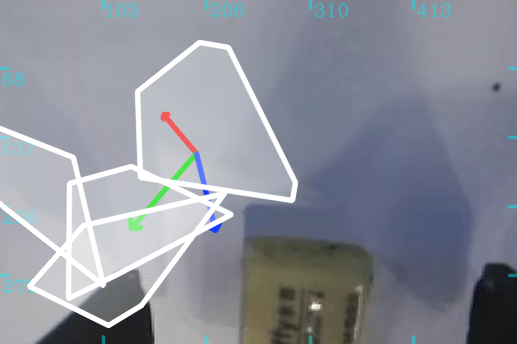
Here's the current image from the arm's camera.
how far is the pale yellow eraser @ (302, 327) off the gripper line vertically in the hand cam Jog 0.5cm down.
